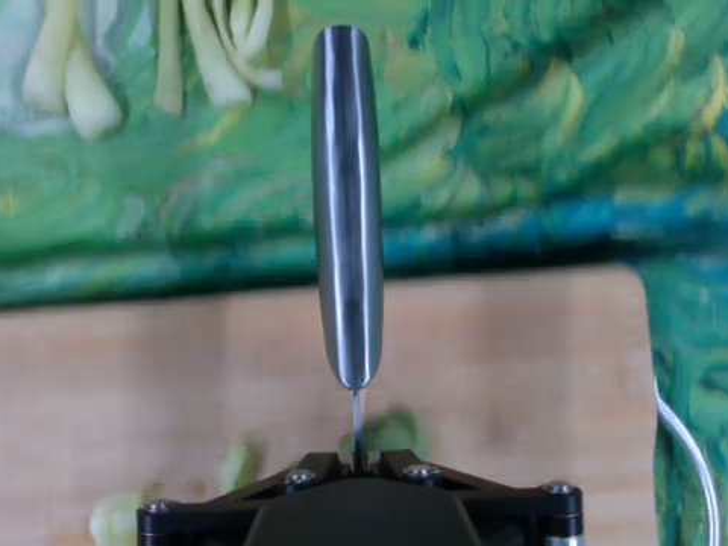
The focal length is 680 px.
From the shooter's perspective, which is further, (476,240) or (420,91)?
(420,91)

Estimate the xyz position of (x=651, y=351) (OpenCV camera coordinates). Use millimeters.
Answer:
(127, 34, 302)

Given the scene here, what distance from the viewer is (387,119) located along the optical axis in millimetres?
317

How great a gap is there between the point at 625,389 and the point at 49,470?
250mm

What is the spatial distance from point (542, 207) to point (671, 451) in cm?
12.8

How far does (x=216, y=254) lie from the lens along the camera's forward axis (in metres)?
0.288

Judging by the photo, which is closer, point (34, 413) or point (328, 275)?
point (328, 275)

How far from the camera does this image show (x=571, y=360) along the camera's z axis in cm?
30.1

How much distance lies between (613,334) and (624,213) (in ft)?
0.176

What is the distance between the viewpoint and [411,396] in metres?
0.297

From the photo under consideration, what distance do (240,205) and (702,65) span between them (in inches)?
8.80

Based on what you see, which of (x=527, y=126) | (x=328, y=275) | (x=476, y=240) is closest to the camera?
(x=328, y=275)

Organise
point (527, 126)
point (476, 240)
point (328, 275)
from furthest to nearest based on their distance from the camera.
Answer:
point (527, 126), point (476, 240), point (328, 275)

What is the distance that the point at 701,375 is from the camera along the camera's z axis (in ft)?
1.039

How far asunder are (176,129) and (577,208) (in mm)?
182

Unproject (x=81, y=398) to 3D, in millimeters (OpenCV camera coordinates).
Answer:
(-120, 53, 292)

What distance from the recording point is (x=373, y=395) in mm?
297

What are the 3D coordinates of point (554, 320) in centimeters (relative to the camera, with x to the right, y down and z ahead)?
(8.4, 2.1, 30.1)

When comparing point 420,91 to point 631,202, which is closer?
point 631,202

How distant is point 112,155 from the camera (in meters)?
0.315

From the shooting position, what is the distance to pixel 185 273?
0.942ft

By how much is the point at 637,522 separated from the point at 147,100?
0.289m

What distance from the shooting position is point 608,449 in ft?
0.981
